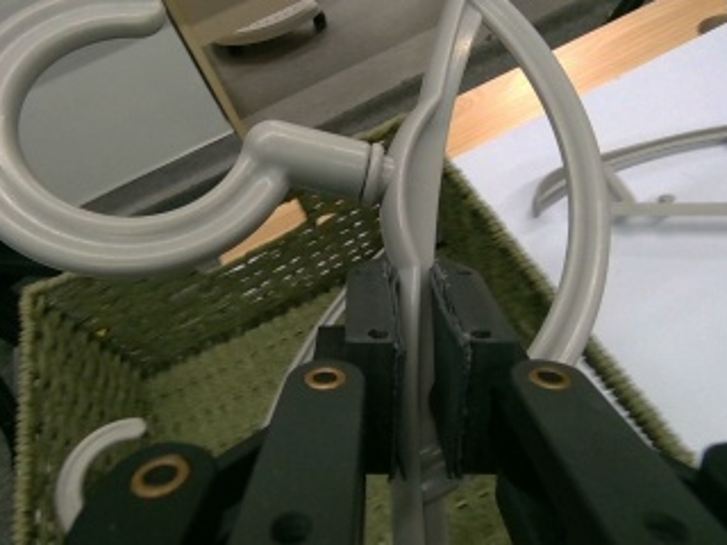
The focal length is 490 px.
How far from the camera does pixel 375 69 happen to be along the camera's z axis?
5.120ft

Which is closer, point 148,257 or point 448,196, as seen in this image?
point 148,257

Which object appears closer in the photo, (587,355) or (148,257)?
(148,257)

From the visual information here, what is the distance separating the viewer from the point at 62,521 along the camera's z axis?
22.9 centimetres

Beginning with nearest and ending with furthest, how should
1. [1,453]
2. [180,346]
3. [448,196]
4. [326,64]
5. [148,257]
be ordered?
[148,257]
[448,196]
[180,346]
[1,453]
[326,64]

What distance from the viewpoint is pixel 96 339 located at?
32.9 centimetres

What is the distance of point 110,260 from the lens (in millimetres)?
83

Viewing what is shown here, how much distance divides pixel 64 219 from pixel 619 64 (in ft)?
1.720

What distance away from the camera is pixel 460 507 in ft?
0.911

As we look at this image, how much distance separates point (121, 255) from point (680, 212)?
0.373 meters

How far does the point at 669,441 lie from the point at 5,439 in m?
1.294

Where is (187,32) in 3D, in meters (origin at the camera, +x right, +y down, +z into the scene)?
(-0.438, -0.597, 1.216)

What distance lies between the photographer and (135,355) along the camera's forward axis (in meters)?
0.355

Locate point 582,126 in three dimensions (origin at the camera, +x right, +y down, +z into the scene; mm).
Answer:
(45, -30, 102)

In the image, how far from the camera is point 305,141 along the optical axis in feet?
0.294

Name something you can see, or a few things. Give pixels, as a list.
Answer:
- held hanger (412, 194)

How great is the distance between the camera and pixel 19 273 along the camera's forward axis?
1.138m
